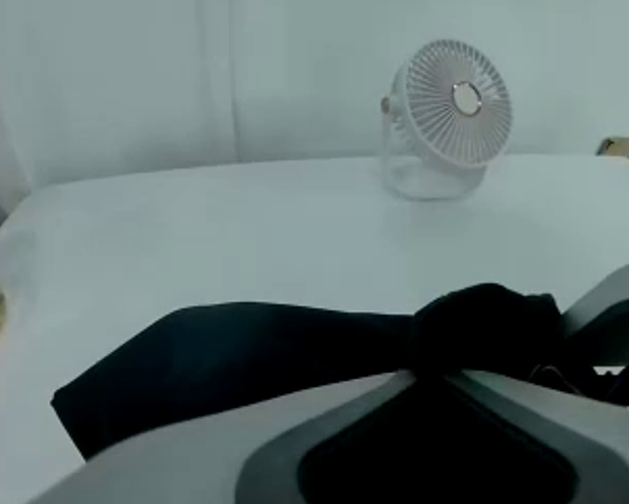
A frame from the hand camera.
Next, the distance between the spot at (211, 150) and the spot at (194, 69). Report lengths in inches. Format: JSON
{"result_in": 4.4}

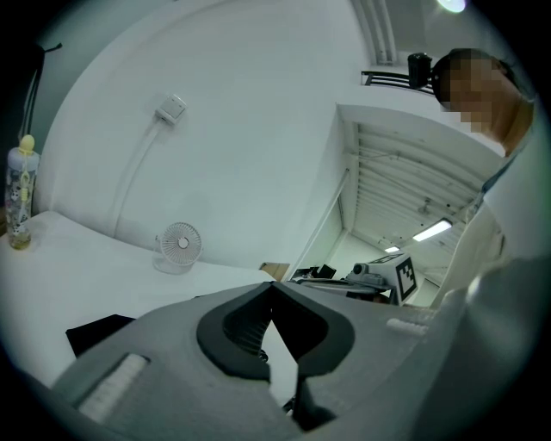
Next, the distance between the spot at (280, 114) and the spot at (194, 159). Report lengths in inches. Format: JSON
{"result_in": 22.2}

